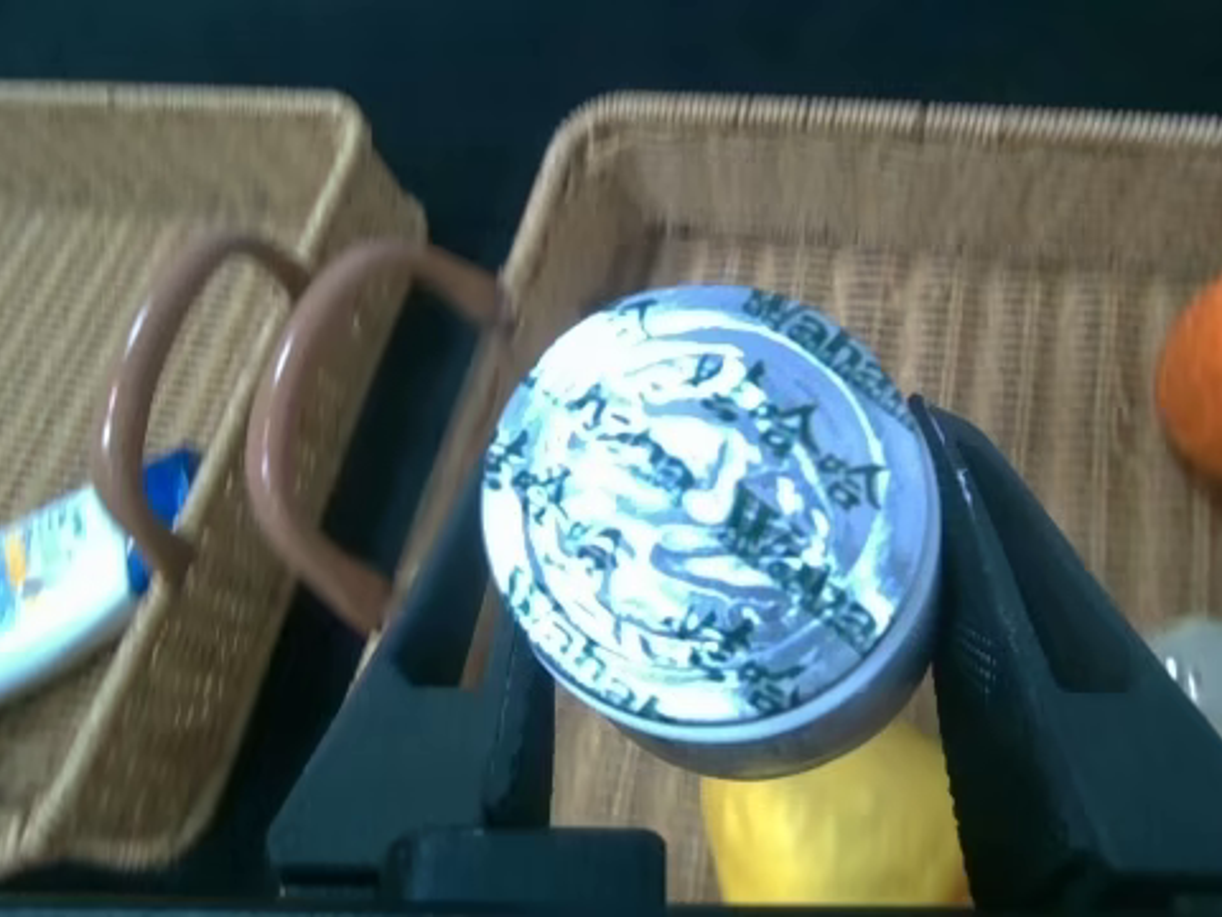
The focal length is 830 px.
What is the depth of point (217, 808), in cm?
29.8
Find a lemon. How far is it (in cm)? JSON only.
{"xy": [833, 836], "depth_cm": 19.4}
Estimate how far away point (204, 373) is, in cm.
37.7
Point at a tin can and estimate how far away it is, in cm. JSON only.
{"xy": [714, 513], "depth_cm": 8.5}
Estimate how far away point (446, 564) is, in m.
0.096
